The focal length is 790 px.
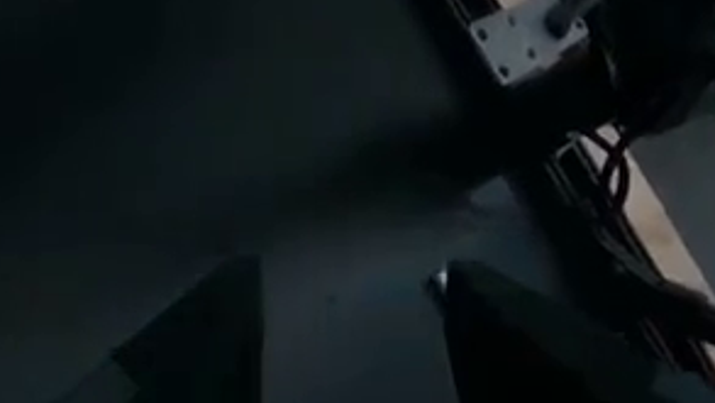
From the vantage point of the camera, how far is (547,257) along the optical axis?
576mm

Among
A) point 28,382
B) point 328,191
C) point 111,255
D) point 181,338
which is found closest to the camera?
point 181,338

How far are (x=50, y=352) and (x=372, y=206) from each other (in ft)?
0.71

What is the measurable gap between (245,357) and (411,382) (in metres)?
0.36

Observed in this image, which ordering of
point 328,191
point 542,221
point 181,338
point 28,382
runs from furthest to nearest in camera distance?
point 542,221
point 328,191
point 28,382
point 181,338

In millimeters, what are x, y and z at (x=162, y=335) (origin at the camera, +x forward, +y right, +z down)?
(79, -20, 14)

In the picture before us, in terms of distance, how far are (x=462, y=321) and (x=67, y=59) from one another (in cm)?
30.3

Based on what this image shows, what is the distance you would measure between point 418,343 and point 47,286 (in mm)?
216

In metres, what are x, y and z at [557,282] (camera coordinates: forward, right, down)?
(0.574, 0.138, 0.056)

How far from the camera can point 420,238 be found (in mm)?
486

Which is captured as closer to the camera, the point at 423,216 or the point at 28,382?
the point at 28,382

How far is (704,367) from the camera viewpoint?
0.64 metres

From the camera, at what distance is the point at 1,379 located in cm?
28.4

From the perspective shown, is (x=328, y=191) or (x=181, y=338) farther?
(x=328, y=191)

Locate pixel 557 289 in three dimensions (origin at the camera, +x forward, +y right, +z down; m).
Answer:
(0.571, 0.137, 0.060)

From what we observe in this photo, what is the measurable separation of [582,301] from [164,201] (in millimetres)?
341

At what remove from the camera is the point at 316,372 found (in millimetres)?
391

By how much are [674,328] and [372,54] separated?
0.29 meters

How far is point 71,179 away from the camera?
33.3 centimetres

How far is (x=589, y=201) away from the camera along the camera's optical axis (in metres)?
0.61

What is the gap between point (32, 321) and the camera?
30.0cm

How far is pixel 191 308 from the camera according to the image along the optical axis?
0.284ft

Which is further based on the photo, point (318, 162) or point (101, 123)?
point (318, 162)
